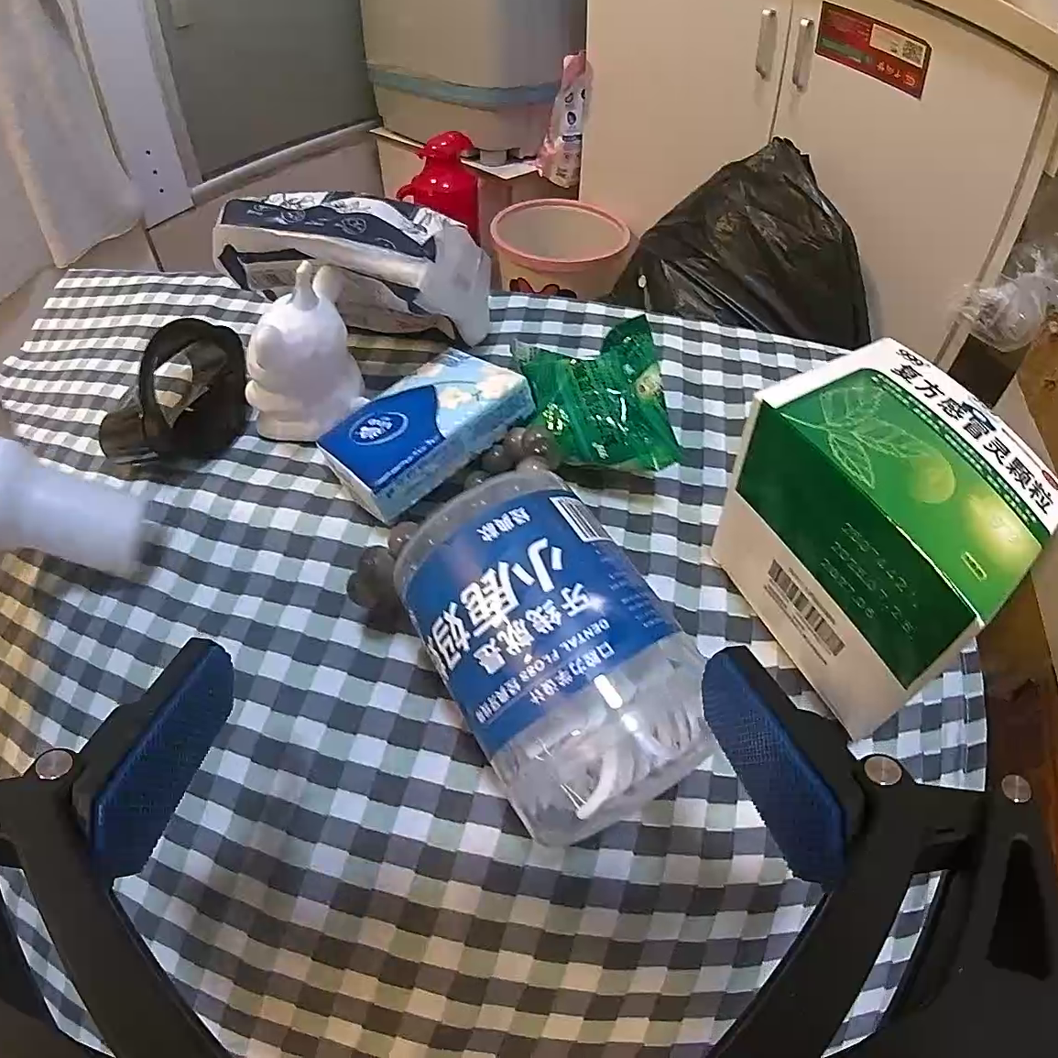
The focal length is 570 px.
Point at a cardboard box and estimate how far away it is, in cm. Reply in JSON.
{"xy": [885, 514], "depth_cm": 10.9}
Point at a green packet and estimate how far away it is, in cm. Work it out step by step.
Position in the image: (600, 407)
Opposite edges: (533, 421), (662, 390)
Apparent size = sqrt((662 - 533)^2 + (421 - 390)^2) = 133 px
Actual size: about 5.0 cm
Distance from the camera = focal length * actual size / apparent size = 570 * 5.0 / 133 = 21.4 cm
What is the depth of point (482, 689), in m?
0.127
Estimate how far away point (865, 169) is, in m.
0.496
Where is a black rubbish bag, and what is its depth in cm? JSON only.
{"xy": [758, 249], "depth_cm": 58.8}
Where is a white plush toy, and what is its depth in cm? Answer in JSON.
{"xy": [305, 381], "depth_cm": 21.9}
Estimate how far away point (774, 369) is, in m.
0.246
